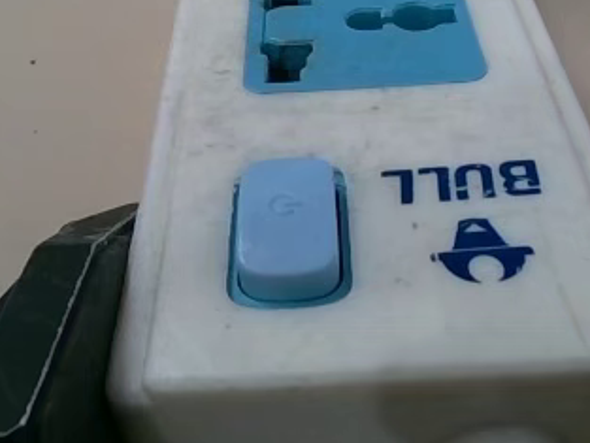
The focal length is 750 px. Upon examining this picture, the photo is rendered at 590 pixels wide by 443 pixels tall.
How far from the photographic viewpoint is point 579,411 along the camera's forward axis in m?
0.069

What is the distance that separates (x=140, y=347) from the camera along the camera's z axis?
0.071 m

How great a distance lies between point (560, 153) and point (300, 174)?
3.0 centimetres

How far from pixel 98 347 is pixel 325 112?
0.038 metres

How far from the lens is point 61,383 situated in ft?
0.203

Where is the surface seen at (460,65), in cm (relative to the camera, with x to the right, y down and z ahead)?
(2.2, -2.0, 9.4)

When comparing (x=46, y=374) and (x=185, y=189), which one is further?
(x=185, y=189)

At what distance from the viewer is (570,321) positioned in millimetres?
69

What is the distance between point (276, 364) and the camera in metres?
0.069

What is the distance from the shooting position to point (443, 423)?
7.1 cm

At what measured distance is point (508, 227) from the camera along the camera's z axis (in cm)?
7.7

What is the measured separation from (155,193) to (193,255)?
1.1 cm

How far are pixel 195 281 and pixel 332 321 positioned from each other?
0.047 feet

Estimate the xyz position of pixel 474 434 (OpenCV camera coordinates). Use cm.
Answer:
(1.7, 2.0, 7.1)

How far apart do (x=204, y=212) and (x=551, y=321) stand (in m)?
0.037

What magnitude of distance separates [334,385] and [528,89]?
1.82 inches

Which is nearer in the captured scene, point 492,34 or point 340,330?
point 340,330

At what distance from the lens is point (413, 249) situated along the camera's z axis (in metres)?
0.076

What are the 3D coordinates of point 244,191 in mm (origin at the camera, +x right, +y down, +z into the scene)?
(-5, -3, 78)

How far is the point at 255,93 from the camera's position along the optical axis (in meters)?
0.094
